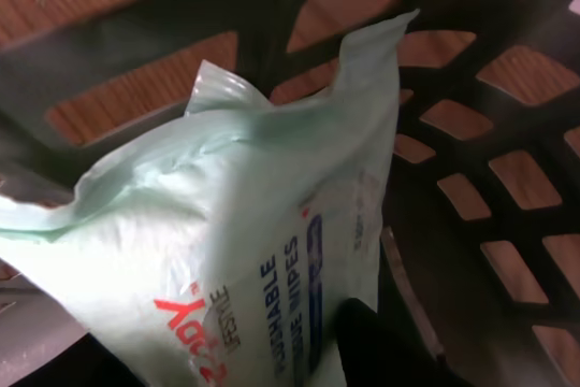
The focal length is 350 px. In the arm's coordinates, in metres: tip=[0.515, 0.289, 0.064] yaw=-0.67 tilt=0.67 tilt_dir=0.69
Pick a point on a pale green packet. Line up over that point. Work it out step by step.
Pale green packet: at (209, 243)
Going straight down, the gripper lands at: (238, 317)
Offset right in the picture ≈ -0.011 m
Offset up in the picture ≈ 0.018 m
Picture right, in the arm's axes = (cos(yaw), sin(yaw)) = (cos(-0.67), sin(-0.67)) = (0.784, -0.621)
Picture up, in the arm's axes = (-sin(yaw), cos(yaw)) = (0.621, 0.784)
Move = offset right · picture right + offset up · picture up = -0.011 · (0.784, -0.621) + 0.018 · (0.621, 0.784) = (0.003, 0.021) m
Goal = tip + move = (0.515, 0.289) + (0.003, 0.021) = (0.518, 0.310) m
Length of the move = √(0.003² + 0.021²) = 0.021 m
Already lined up (within 0.02 m)? 0.021 ≥ 0.02, so no
